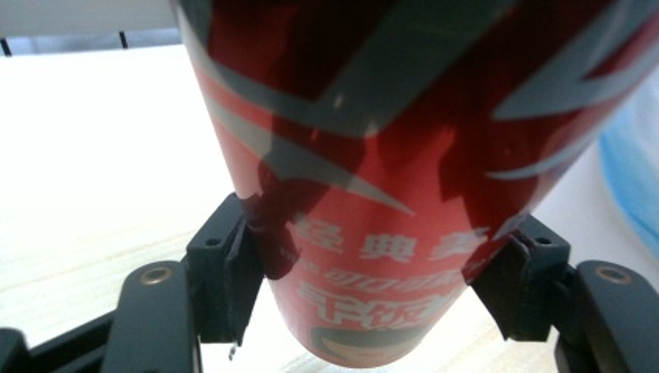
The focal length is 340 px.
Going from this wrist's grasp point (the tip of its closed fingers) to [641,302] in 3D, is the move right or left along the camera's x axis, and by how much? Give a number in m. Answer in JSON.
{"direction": "right", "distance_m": 0.042}

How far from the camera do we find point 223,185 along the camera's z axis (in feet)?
0.819

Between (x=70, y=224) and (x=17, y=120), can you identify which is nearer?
(x=70, y=224)

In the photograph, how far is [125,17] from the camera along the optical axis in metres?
1.197

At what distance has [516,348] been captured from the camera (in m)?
0.195

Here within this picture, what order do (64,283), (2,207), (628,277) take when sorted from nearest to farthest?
(628,277)
(64,283)
(2,207)

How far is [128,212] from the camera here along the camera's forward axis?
222 millimetres

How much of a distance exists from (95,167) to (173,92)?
0.369ft

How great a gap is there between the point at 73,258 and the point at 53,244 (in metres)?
0.017

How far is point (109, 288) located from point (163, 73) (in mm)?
240

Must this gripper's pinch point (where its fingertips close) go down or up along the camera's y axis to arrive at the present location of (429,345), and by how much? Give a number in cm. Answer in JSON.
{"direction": "down", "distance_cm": 8.2}

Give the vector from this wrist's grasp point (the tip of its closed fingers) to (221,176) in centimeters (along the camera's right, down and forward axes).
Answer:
(-9.2, -1.5, 14.3)

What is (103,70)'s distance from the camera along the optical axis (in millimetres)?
334

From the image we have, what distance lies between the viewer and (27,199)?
0.714 feet

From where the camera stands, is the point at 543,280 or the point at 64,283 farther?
the point at 64,283

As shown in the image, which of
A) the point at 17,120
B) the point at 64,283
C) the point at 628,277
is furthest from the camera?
the point at 17,120

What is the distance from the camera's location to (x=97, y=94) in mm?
306

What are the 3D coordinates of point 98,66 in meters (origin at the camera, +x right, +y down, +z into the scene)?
(-0.234, -0.122, 0.338)

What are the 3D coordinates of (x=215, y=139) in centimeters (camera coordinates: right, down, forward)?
(-9.7, -4.0, 28.5)

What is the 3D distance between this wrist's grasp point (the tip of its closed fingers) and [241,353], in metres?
0.113

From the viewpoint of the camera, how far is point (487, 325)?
203mm

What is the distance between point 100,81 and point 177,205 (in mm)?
184

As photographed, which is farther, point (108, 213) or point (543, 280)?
point (108, 213)

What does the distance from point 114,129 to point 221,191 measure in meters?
0.114

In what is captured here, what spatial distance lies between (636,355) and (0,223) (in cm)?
28.9

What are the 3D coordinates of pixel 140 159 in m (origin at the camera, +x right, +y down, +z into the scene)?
(-0.145, -0.021, 0.257)

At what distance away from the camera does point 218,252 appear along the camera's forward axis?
69 millimetres
